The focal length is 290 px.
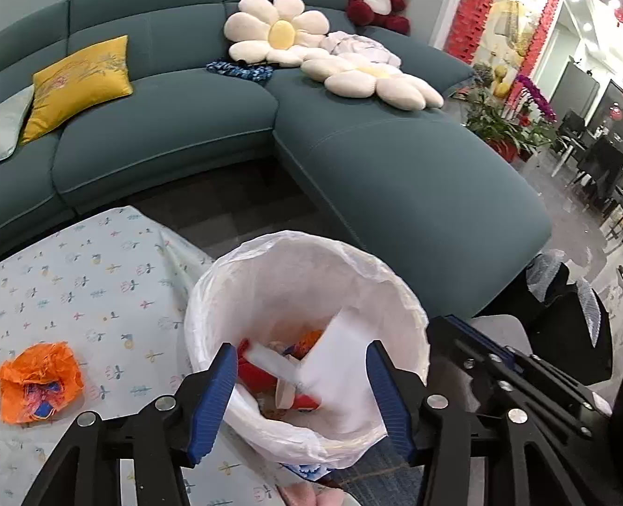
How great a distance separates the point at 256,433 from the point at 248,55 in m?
1.24

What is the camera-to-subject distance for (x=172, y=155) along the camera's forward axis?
69.8 cm

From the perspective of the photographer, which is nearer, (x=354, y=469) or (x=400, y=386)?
(x=400, y=386)

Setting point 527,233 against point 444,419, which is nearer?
point 444,419

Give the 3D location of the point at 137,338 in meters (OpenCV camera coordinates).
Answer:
(-0.188, 0.090, 0.259)

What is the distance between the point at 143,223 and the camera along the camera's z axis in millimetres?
359

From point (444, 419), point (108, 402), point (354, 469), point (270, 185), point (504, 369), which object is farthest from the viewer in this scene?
point (270, 185)

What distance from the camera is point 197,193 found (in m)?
1.03

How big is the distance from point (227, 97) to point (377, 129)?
0.45 meters

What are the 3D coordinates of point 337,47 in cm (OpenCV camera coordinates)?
(13.0, -95.6, 108.3)

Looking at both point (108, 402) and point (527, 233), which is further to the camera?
point (527, 233)

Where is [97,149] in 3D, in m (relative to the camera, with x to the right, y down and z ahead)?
(-0.558, -0.285, 0.566)

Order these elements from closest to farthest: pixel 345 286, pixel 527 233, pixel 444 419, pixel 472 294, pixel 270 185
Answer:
pixel 444 419 → pixel 345 286 → pixel 472 294 → pixel 527 233 → pixel 270 185

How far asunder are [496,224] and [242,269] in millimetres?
591

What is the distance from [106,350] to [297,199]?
36.39 inches

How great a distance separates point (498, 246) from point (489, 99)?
132.9cm

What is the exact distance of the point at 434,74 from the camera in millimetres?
1058

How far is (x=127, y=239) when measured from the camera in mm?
335

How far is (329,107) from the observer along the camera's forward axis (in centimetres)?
74.6

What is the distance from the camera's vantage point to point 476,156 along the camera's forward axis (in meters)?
0.74

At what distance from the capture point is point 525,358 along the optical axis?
129mm

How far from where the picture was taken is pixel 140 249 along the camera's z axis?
1.081 ft

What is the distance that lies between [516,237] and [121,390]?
83.0cm
